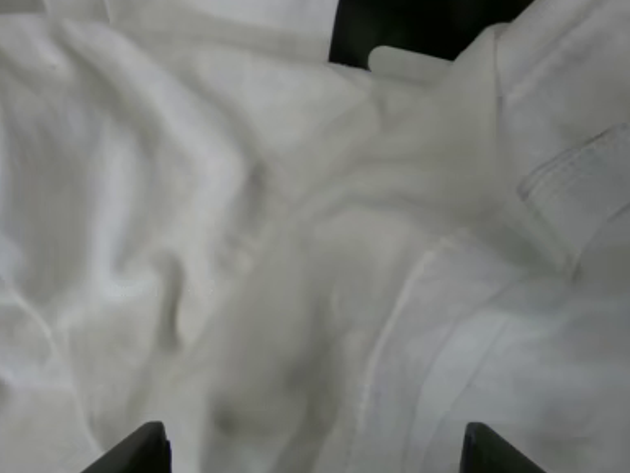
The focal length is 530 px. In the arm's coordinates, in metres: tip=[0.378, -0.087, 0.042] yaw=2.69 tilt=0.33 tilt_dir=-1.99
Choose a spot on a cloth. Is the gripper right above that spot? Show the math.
Cloth: pixel (244, 243)
Going straight down, the gripper lands at: (318, 374)
Gap right in the picture ≈ -0.018 m
Gap up in the picture ≈ 0.033 m
Picture right, in the arm's axes = (cos(yaw), sin(yaw)) = (cos(2.69), sin(2.69)) = (-0.900, 0.436)
Picture up, in the arm's axes = (-sin(yaw), cos(yaw)) = (-0.436, -0.900)
Move = gap right × picture right + gap up × picture up = -0.018 × (-0.900, 0.436) + 0.033 × (-0.436, -0.900) = (0.002, -0.038) m
Target = tip + move = (0.378, -0.087) + (0.002, -0.038) = (0.380, -0.125) m
Distance to move = √(0.002² + (-0.038)²) = 0.038 m
Lined up (within 0.02 m)? 0.038 ≥ 0.02, so no
